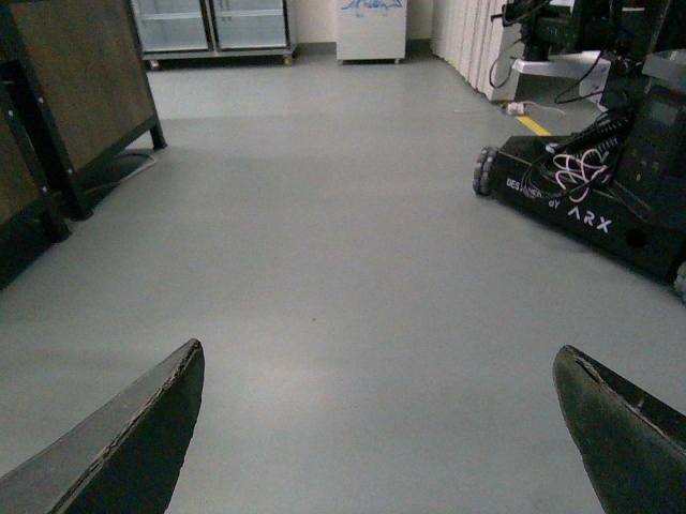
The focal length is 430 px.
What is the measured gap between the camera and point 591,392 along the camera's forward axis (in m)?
0.086

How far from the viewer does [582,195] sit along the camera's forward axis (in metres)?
1.060

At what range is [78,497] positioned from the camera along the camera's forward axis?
60 millimetres

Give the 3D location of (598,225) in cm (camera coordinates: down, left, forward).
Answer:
(-9.0, -62.6, 104.0)

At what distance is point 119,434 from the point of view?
0.069 meters

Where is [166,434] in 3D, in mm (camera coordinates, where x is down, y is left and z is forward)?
(33, 34, 81)

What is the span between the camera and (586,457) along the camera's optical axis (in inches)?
3.48

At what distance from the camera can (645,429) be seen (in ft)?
0.238

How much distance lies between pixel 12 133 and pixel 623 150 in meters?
1.500

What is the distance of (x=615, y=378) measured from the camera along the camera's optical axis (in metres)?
0.083

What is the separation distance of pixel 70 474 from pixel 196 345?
3.8 centimetres

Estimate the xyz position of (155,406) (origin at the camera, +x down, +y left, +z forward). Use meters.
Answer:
(0.026, 0.034, 0.077)

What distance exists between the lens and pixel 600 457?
84 millimetres

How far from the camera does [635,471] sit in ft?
0.248
